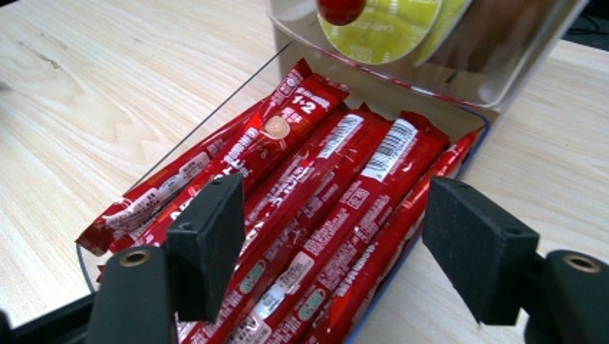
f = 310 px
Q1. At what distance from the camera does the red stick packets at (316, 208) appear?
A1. 134 mm

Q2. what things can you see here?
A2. there are red stick packets in a clear bin, another bin with round yellow-green items, a light wood surface and two black gripper fingers.

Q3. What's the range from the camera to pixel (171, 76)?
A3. 310 mm

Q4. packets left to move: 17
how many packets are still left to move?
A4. there are 17 packets left to move.

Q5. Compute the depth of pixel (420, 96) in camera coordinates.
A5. 148 mm

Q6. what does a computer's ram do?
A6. holds data temporarily while programs run

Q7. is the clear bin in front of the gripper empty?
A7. no, it's full of packets

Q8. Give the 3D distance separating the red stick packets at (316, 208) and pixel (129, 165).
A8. 181 mm

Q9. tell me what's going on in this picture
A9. a black two-fingered gripper is positioned over a clear bin packed with shiny red stick packets. behind it is another bin holding round yellow-green items and something red and shiny. everything sits on a light wood-grain surface.

